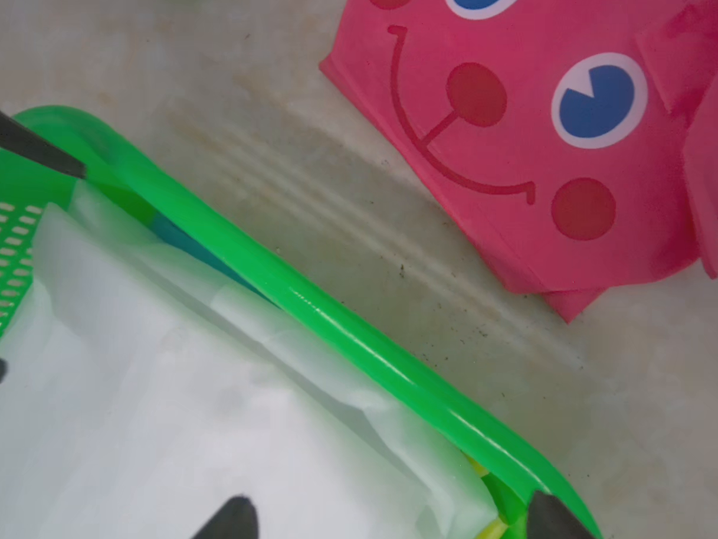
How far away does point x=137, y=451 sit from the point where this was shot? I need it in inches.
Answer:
8.0 inches
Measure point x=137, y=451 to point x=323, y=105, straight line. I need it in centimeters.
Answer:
22.3 centimeters
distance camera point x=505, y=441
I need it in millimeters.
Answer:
143 millimeters
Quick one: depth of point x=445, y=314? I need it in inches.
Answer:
9.7 inches
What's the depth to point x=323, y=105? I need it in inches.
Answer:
11.2 inches
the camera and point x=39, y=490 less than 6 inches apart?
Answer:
no
